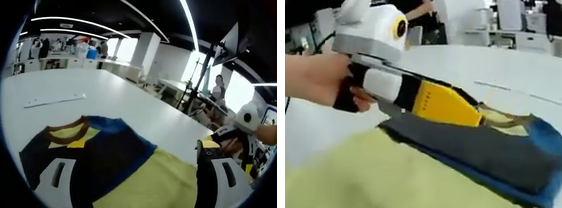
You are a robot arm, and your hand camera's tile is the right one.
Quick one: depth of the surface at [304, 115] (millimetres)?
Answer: 574 mm
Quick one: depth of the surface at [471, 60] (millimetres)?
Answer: 888 mm
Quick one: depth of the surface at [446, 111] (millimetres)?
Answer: 162 mm
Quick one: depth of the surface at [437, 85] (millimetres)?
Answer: 161 mm
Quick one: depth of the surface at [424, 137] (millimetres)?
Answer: 350 mm
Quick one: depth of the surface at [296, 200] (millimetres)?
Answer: 241 mm
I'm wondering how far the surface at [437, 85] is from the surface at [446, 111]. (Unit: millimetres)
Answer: 20 mm
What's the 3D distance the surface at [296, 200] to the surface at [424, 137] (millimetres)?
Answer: 227 mm
